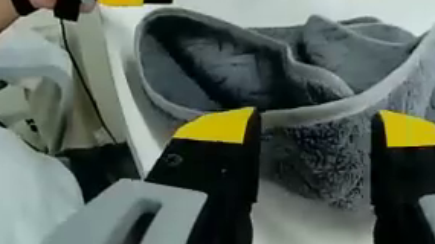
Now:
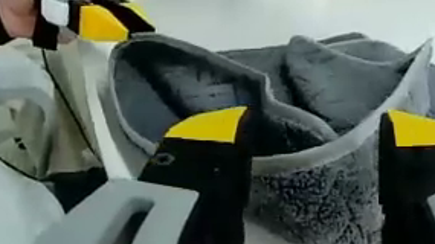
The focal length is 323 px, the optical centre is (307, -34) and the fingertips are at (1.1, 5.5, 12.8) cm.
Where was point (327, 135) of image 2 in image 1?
[345, 92]
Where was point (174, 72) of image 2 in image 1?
[196, 45]
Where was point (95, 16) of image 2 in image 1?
out of view
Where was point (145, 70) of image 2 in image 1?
[169, 45]
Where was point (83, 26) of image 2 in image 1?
out of view
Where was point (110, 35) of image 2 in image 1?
[130, 0]
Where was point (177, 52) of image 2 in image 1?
[199, 25]
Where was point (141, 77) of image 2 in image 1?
[165, 51]
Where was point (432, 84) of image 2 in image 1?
out of view
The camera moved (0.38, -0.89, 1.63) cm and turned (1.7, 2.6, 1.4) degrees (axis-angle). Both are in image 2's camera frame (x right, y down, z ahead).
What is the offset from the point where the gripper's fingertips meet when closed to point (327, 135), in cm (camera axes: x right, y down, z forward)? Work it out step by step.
In image 1: (345, 92)
Lens distortion: too large to triangulate
Depth by eye ~ 14.4 cm
Right of the camera ~ 1.0 cm
Down from the camera ~ 8.4 cm
From the fingertips = (right, down, depth) - fingertips = (1.0, 8.4, 14.4) - (1.1, 5.5, 12.8) = (-0.1, 2.9, 1.6) cm
Is that point where the fingertips would close? no
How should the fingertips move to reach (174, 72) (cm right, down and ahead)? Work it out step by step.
In image 1: (196, 45)
Lens distortion: too large to triangulate
Depth by eye ~ 22.3 cm
Right of the camera ~ -10.2 cm
Down from the camera ~ 8.1 cm
From the fingertips = (right, down, depth) - fingertips = (-10.2, 8.1, 22.3) - (1.1, 5.5, 12.8) = (-11.3, 2.6, 9.5) cm
Is that point where the fingertips would close? no
